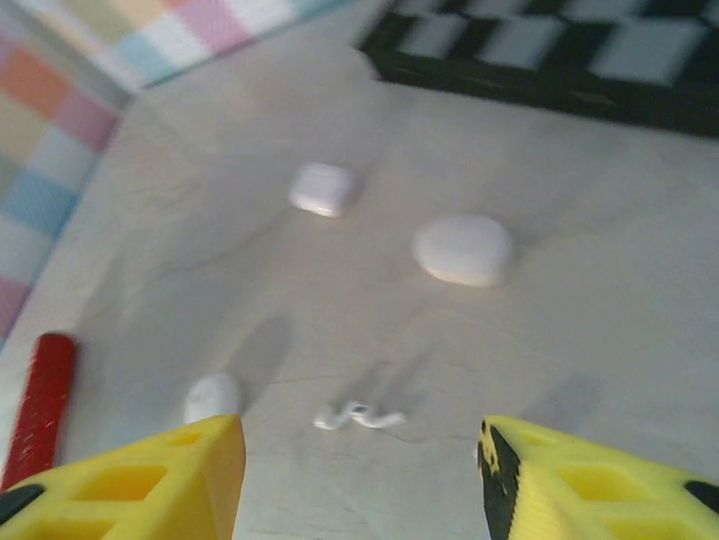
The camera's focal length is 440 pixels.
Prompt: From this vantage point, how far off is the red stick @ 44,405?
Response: 45.0 cm.

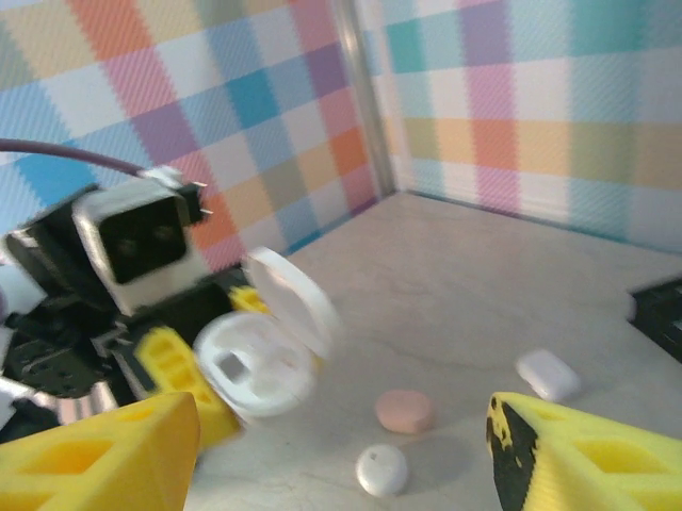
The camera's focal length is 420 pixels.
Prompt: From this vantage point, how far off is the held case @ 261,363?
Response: 17.7 cm.

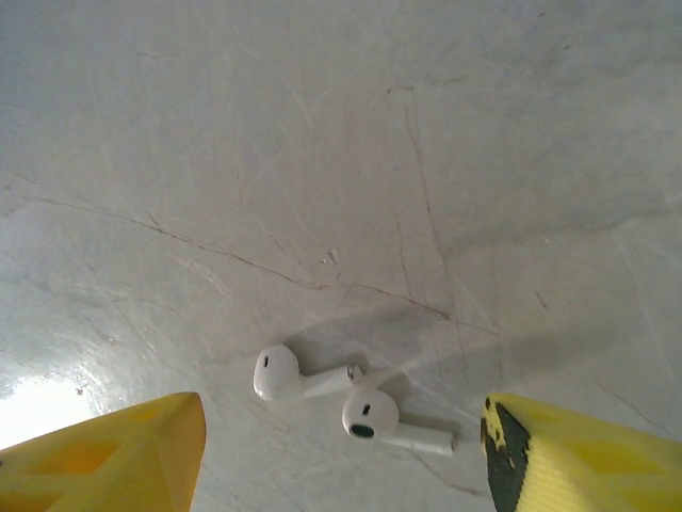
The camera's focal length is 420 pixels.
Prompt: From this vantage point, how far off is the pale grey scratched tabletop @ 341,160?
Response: 11.1 cm.

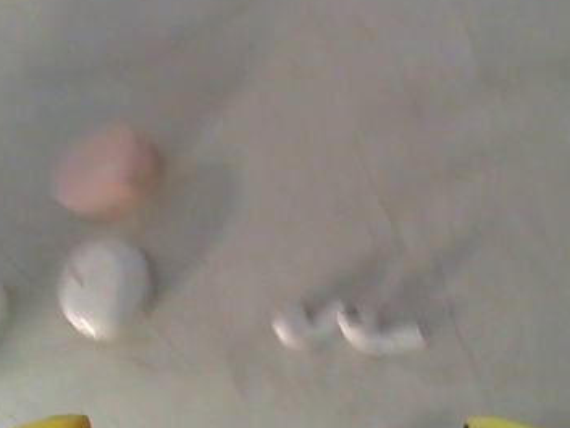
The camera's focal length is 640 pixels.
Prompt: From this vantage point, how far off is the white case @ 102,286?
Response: 30.5 cm.

